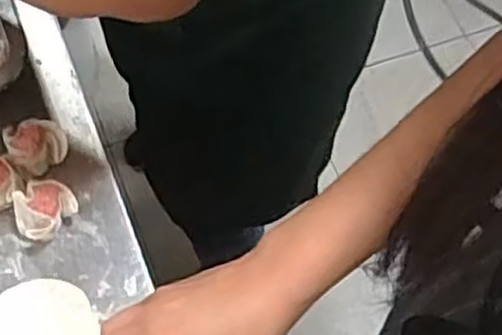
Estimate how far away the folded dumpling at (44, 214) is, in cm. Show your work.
Endpoints: (13, 209), (78, 209)
Real size ≈ 4.5 cm
Size in the image = 78 - 13 = 65 px
Focal length ≈ 760 px
Depth = focal length · real size / size in the image = 760 · 4.5 / 65 = 52.6 cm
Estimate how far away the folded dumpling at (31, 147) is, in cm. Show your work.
Endpoints: (3, 143), (68, 143)
Real size ≈ 4.7 cm
Size in the image = 68 - 3 = 65 px
Depth = focal length · real size / size in the image = 760 · 4.7 / 65 = 55.0 cm
